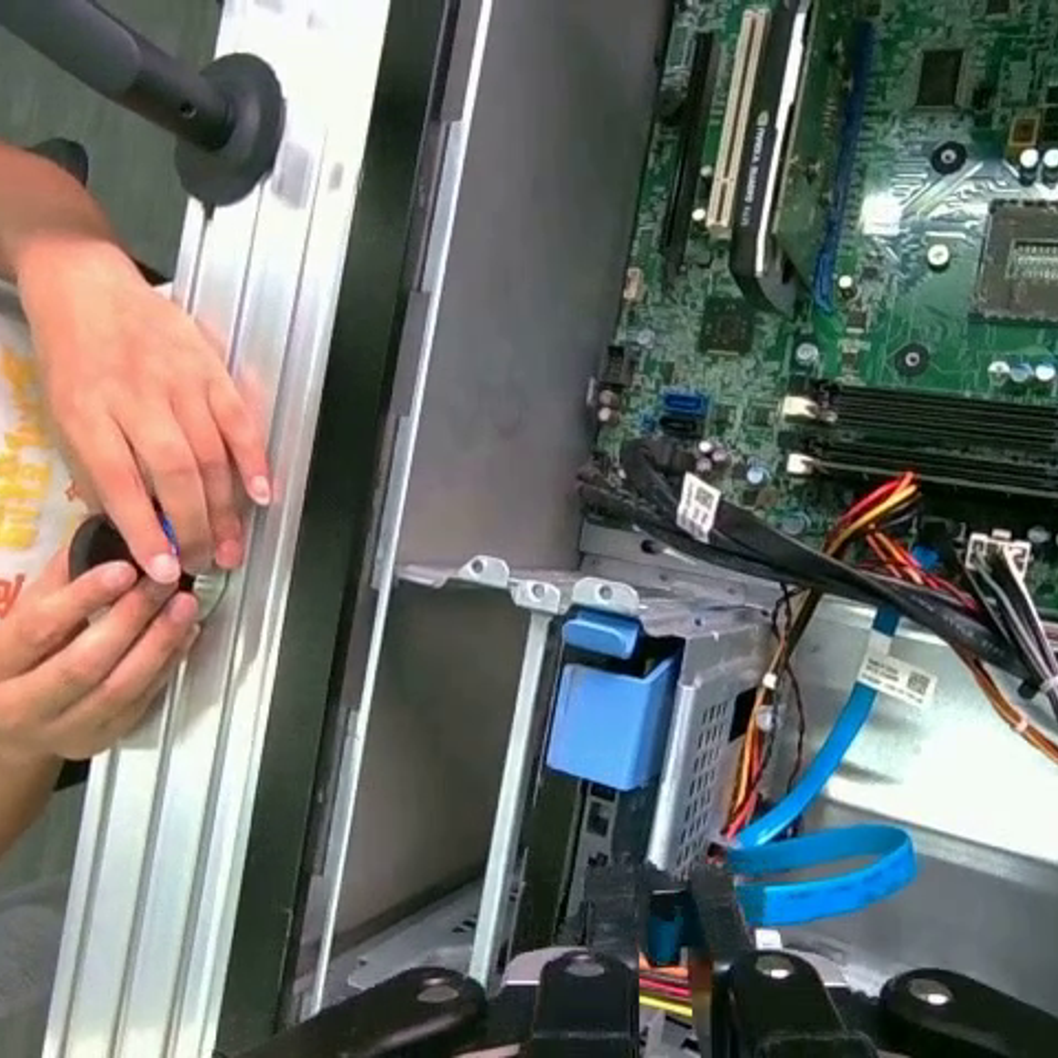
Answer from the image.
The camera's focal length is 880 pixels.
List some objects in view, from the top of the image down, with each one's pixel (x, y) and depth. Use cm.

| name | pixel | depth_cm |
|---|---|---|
| blue plastic drive bracket | [609, 728] | 20.8 |
| aluminum profile rail | [162, 854] | 48.4 |

